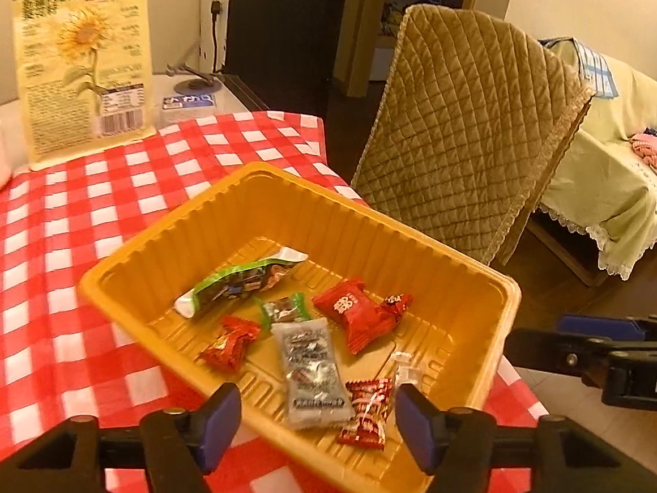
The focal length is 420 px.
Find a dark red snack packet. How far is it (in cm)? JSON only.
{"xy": [366, 430], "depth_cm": 28.0}
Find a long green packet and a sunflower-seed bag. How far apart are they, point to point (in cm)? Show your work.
Long green packet: at (234, 281), depth: about 33.5 cm
Sunflower-seed bag: at (80, 26), depth: about 41.0 cm
Difference across the image: about 41.9 cm
Depth difference = 41.0 - 33.5 = 7.5 cm
Distance = sqrt(difference across the image^2 + depth difference^2) = sqrt(41.9^2 + 7.5^2) = 42.6 cm
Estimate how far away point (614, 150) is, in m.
1.83
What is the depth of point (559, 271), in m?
1.70
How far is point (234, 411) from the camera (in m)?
0.12
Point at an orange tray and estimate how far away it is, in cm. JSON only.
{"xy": [457, 322], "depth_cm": 34.7}
